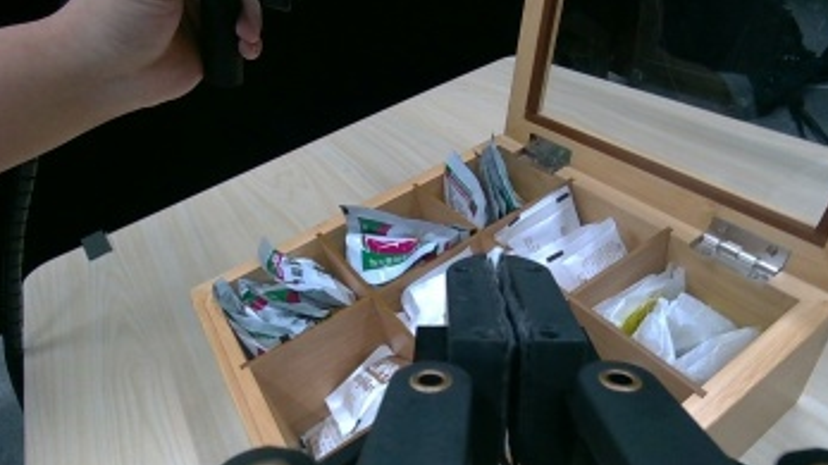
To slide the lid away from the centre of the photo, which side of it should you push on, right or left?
Left
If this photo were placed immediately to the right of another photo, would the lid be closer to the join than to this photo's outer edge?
No
